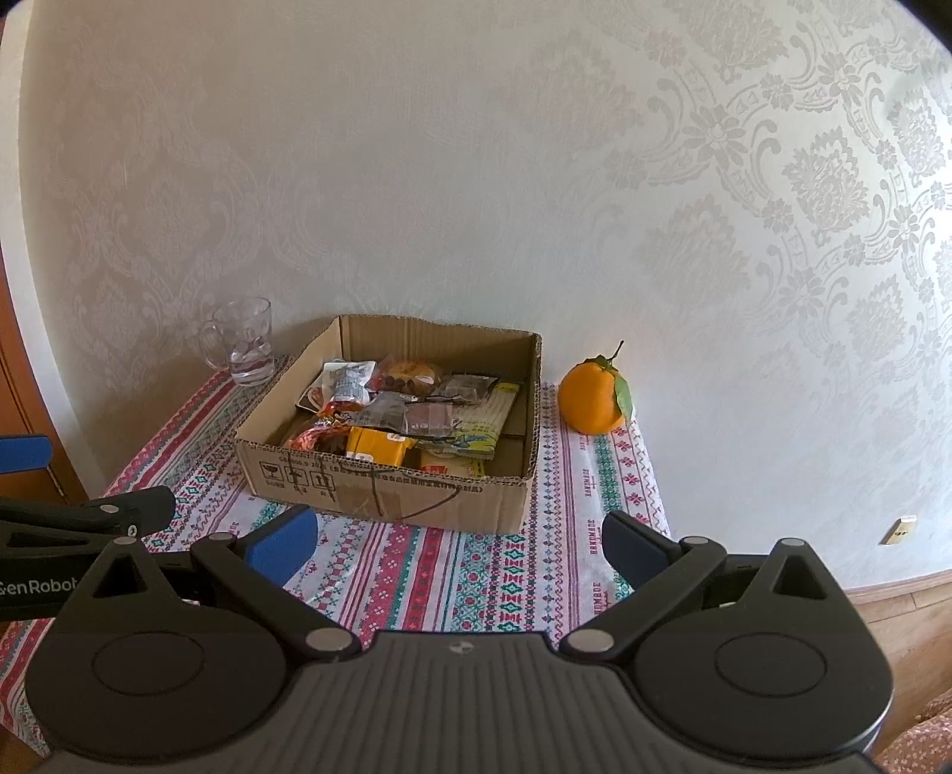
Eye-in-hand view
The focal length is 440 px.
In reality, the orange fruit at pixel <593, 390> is 8 centimeters wide.
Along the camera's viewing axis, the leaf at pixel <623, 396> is 46 centimeters out.
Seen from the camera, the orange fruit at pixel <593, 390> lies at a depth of 46 centimeters.
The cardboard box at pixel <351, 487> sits 34 centimeters from the camera.
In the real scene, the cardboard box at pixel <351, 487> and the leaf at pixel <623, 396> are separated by 30 centimeters, point to point.
